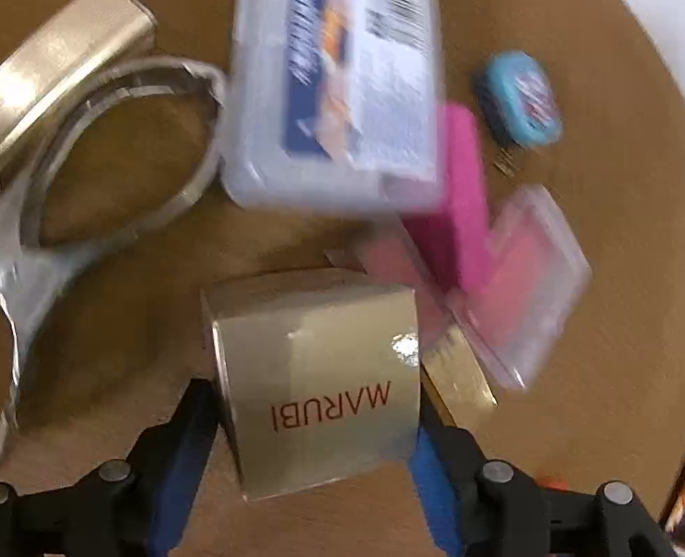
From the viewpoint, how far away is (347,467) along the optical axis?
92mm

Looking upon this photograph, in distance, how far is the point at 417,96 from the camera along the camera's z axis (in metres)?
0.104

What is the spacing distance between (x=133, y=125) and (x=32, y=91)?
33 millimetres

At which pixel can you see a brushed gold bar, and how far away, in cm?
(35, 86), 8.2 cm

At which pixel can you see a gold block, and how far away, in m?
(457, 374), 0.136 m

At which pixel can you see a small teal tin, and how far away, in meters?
(521, 99), 0.150 meters

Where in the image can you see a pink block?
[457,190]

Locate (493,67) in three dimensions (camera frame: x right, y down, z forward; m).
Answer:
(0.064, -0.085, 0.152)

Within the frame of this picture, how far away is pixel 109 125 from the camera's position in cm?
10.4

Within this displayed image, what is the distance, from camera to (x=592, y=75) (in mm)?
210

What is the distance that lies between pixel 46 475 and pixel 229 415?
0.078 meters

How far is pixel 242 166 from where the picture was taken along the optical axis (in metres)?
0.088

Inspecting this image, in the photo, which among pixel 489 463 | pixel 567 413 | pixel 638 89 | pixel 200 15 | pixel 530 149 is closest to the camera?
pixel 489 463

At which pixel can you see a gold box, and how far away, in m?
[320,392], 0.087 m

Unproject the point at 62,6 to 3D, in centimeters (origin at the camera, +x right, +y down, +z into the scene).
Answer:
(-8.6, -8.6, 9.2)

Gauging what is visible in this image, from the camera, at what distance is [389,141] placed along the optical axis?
0.101m

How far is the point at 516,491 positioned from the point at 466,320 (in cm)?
6.7

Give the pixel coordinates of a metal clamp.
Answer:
(35, 210)

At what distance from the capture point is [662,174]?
0.854 ft

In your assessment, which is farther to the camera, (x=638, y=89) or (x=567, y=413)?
(x=638, y=89)

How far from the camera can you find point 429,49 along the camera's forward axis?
0.345 ft

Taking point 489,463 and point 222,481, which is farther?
point 222,481

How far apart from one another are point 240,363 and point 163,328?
0.047 meters
